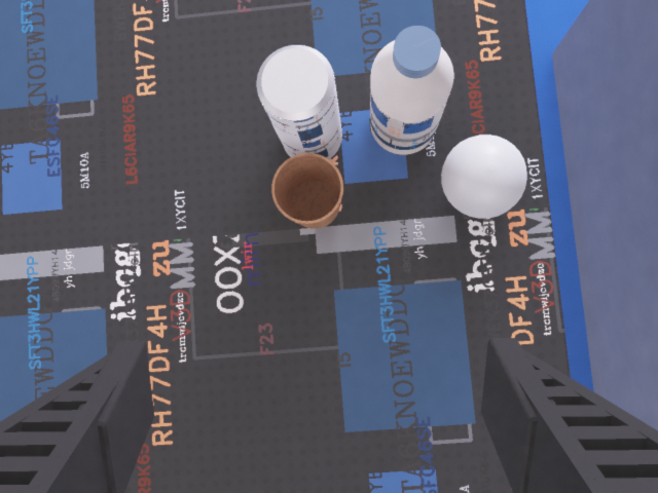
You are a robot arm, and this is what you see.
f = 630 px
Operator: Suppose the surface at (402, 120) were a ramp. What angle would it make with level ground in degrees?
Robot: 90
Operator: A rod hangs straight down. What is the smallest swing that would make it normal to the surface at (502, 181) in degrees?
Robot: 24
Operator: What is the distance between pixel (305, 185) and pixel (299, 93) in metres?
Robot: 0.135
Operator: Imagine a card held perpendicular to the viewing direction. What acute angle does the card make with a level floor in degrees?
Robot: 7
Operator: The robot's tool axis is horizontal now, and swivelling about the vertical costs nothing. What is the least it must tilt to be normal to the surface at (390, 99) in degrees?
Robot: 28
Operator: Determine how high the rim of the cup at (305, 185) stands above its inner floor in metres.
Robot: 0.064
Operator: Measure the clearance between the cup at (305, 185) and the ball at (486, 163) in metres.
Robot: 0.081
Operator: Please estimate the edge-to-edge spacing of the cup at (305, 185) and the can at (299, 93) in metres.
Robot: 0.006
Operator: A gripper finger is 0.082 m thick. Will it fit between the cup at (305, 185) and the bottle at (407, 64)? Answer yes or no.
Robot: no
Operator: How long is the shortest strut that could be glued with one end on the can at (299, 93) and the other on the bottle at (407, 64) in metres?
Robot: 0.025
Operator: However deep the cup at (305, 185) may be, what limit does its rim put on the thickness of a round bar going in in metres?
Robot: 0.051
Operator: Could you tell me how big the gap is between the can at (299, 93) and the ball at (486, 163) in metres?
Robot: 0.089
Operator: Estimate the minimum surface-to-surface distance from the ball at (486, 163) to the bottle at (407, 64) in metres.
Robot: 0.021
